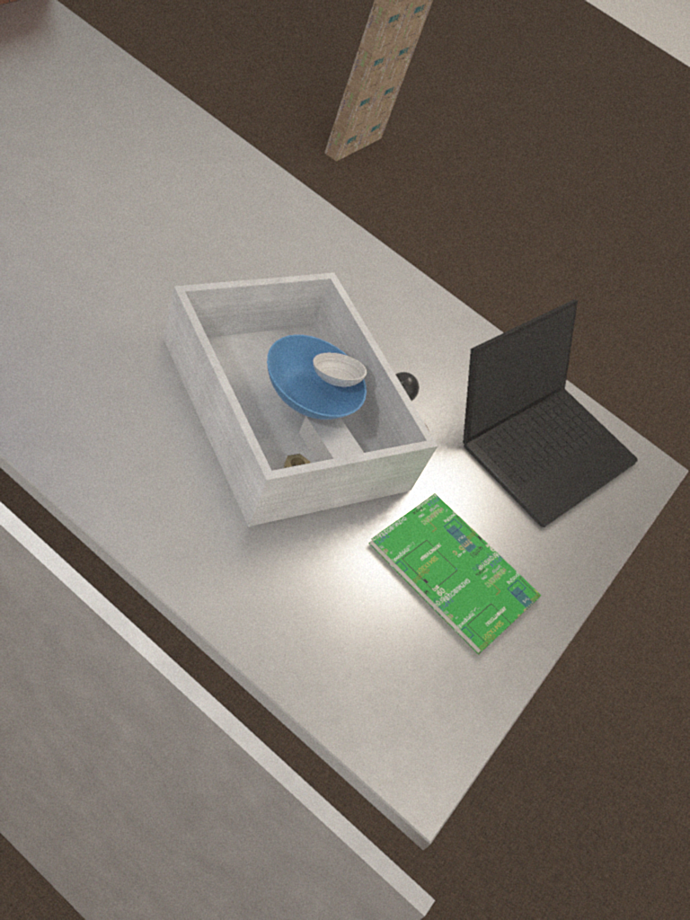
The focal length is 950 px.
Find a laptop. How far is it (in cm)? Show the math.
Position in the image: (537, 420)
Edges: (501, 333), (581, 500)
Span in pixels = √((581 - 501)² + (500 - 333)²) = 185 px
True span ≈ 32.9 cm
Depth = focal length · true span / span in pixels = 950 · 32.9 / 185 = 168.9 cm
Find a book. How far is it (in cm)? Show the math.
Position in the image: (455, 571)
Edges: (402, 515), (510, 625)
Span in pixels = √((510 - 402)² + (625 - 515)²) = 154 px
True span ≈ 24.0 cm
Depth = focal length · true span / span in pixels = 950 · 24.0 / 154 = 148.1 cm
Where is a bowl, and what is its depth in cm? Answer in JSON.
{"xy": [339, 369], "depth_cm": 160.6}
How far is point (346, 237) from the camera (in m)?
1.97
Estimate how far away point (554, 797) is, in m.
2.23
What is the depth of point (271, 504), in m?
1.43
